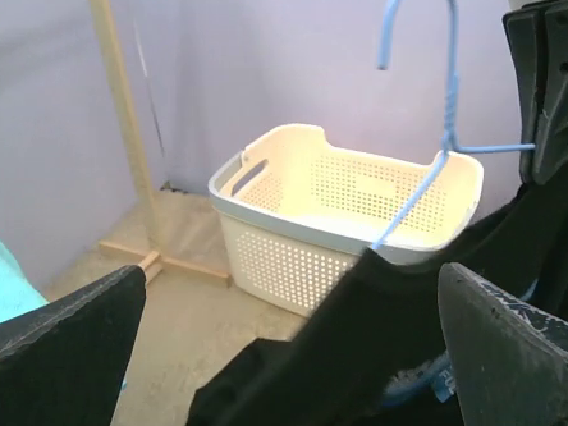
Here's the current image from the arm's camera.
In which direction and by how much should the end effector translate sideways to align with the spot located at (413,303)? No need to be exact. Tell me briefly.
=> That's 7 centimetres right.
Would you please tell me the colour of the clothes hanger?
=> Light blue
How far in front of the tool tip does the spot located at (413,303) sit along the approach axis, ignoring sideways offset? No need to be exact. Tell me briefly.
=> The spot located at (413,303) is 7 centimetres ahead.
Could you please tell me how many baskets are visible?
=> There is one basket.
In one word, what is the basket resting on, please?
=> Floor
